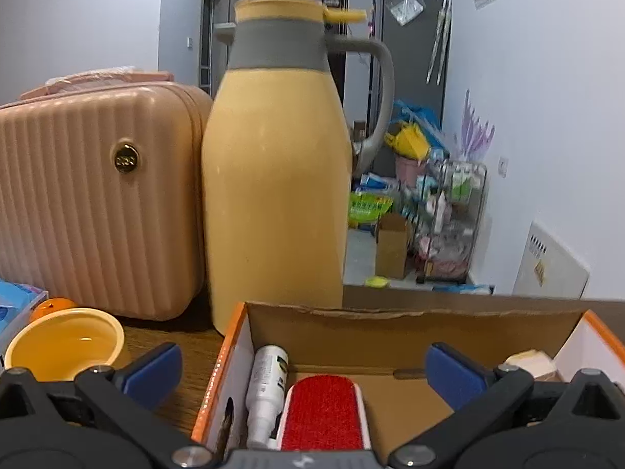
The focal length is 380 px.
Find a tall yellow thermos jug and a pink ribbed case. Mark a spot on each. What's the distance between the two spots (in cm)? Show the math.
Tall yellow thermos jug: at (276, 177), depth: about 30.3 cm
Pink ribbed case: at (82, 202), depth: about 31.4 cm
Gap across the image: about 18.6 cm
Depth gap = 31.4 - 30.3 = 1.1 cm
Total distance = sqrt(gap across the image^2 + depth gap^2) = sqrt(18.6^2 + 1.1^2) = 18.6 cm
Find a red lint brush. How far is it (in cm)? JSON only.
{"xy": [326, 414], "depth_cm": 23.1}
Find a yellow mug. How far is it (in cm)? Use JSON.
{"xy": [64, 345], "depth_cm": 25.9}
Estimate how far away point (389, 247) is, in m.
2.043
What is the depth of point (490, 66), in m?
1.676
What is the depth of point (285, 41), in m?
0.279
